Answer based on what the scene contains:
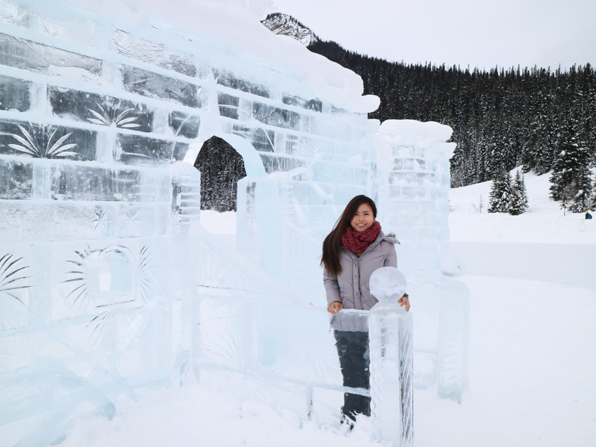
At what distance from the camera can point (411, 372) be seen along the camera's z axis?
2.46m

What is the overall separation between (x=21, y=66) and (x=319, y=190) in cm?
308

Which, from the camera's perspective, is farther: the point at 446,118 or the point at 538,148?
the point at 446,118

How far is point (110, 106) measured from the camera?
9.61 ft

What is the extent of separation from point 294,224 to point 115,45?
2373 millimetres

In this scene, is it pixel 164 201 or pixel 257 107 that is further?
pixel 257 107

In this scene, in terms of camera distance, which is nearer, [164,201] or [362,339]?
[362,339]

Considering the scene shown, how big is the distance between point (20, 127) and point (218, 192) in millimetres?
34403

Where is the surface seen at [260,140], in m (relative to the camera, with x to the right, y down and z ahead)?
(-0.36, -0.80, 4.15)

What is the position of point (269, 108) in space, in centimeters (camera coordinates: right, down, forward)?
(-27, -112, 417)

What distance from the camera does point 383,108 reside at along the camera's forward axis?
4985 cm

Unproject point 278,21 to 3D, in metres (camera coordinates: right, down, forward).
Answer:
(-0.34, -3.48, 7.40)

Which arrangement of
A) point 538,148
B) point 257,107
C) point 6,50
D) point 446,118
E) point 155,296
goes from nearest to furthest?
1. point 6,50
2. point 155,296
3. point 257,107
4. point 538,148
5. point 446,118

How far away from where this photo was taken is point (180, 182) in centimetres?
339

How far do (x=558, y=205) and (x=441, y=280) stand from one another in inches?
1108

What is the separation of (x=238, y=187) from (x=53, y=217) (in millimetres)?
2119

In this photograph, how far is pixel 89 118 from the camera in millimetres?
2820

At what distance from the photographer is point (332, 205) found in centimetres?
515

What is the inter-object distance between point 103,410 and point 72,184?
59.7 inches

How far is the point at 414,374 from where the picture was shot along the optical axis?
392 cm

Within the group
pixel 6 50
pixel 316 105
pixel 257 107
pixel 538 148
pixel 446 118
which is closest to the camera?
pixel 6 50

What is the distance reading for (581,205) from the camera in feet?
85.6

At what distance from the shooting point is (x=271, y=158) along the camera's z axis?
4.34 meters
